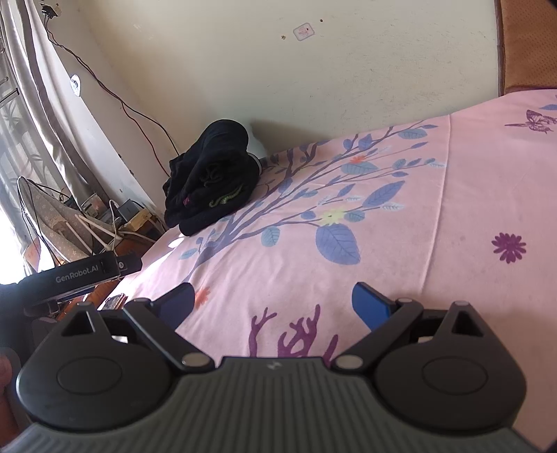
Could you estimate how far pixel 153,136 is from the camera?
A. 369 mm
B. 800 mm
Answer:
B
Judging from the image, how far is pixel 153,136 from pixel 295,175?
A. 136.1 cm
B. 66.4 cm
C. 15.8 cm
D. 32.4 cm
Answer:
B
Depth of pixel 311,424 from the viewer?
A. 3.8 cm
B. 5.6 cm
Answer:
A
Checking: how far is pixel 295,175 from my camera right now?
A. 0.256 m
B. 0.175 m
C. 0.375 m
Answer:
C
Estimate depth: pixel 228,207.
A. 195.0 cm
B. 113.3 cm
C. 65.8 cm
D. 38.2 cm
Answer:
D
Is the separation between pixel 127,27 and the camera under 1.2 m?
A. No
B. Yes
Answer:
B
